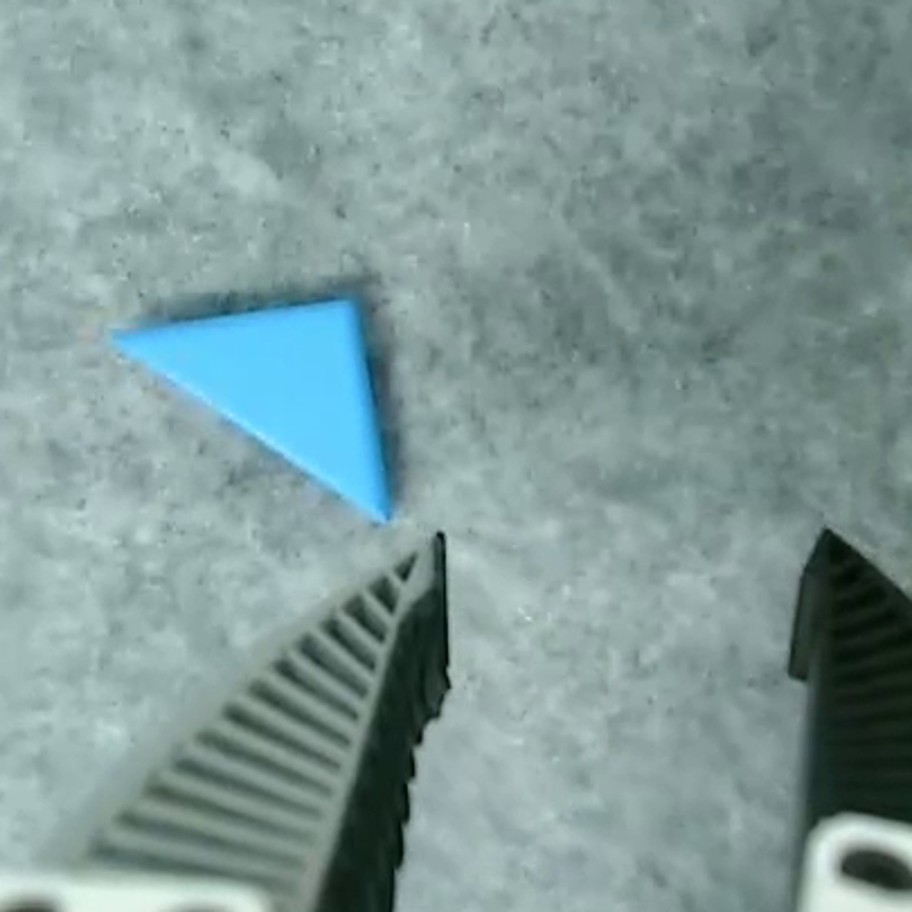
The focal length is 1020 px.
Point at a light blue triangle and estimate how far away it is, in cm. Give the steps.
Pixel: (280, 388)
Edges: (248, 432), (333, 302)
Span in the image = √((333 - 248)² + (432 - 302)²) = 155 px
Actual span ≈ 2.2 cm
Depth = focal length × actual span / span in the image = 1020 × 2.2 / 155 = 14.5 cm
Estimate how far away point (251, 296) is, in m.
0.148
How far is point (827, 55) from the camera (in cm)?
14.1
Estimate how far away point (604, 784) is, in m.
0.164
